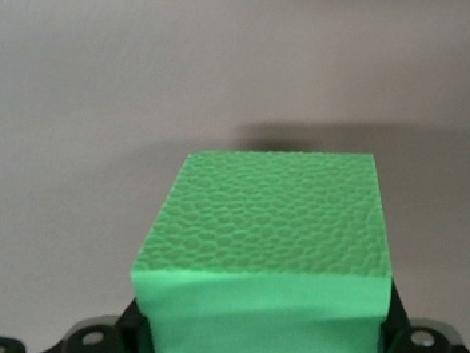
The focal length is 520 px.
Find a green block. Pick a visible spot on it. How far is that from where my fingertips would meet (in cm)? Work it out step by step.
Where the fingertips would meet: pixel (272, 312), depth ≈ 16.4 cm
Green block: pixel (263, 272), depth ≈ 12.0 cm
Ahead = object depth - fingertip depth = 12.0 - 16.4 = -4.4 cm
Right of the fingertips ≈ 0.1 cm
Down from the fingertips ≈ -2.6 cm
Distance = sqrt(ahead^2 + right^2 + down^2) = sqrt((-4.4)^2 + 0.1^2 + (-2.6)^2) = 5.1 cm
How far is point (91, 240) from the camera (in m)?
0.22
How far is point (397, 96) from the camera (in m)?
0.19
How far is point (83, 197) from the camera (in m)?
0.21
